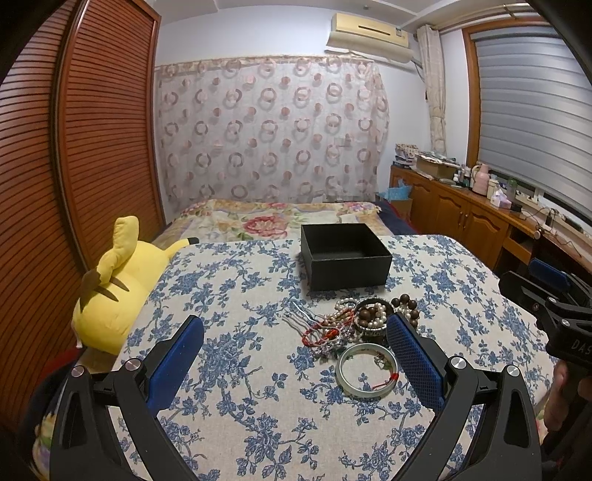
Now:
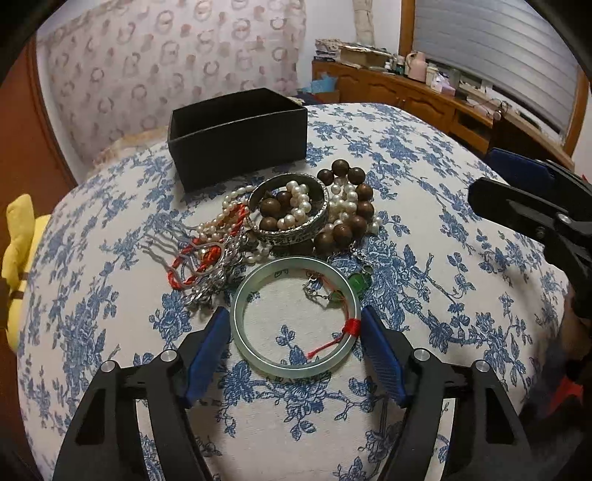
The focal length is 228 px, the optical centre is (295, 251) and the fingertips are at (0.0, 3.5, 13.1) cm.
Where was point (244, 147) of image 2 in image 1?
[353, 274]
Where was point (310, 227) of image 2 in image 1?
[384, 329]
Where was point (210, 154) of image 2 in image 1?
[334, 274]
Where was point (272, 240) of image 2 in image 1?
[365, 332]
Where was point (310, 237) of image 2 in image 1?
[383, 334]
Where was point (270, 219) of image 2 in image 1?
[364, 321]
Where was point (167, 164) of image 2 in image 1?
[291, 262]
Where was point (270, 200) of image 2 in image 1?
[365, 311]
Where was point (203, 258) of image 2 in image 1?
[326, 333]
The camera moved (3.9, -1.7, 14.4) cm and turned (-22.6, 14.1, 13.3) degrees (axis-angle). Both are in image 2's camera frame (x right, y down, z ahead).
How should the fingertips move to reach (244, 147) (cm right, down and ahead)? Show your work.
In image 1: (353, 274)
Lens distortion: too large to triangulate
Estimated depth ≈ 18.5 cm
Right of the camera ≈ -4.6 cm
Down from the camera ≈ -9.3 cm
From the fingertips = (right, down, depth) - fingertips = (-4.6, -9.3, 18.5) - (0.0, 3.5, 13.1) = (-4.6, -12.8, 5.4) cm
Would closing now pinch that exact spot? no
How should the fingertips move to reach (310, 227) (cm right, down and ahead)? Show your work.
In image 1: (384, 329)
Lens distortion: too large to triangulate
Estimated depth ≈ 13.8 cm
Right of the camera = (x - centre x) × depth / focal length = (310 - 295) × 13.8 / 228 = 0.9 cm
Down from the camera = (y - centre y) × depth / focal length = (227 - 251) × 13.8 / 228 = -1.5 cm
From the fingertips = (right, down, depth) - fingertips = (0.9, -1.5, 13.8) - (0.0, 3.5, 13.1) = (0.9, -5.0, 0.7) cm
Would closing now pinch that exact spot? no
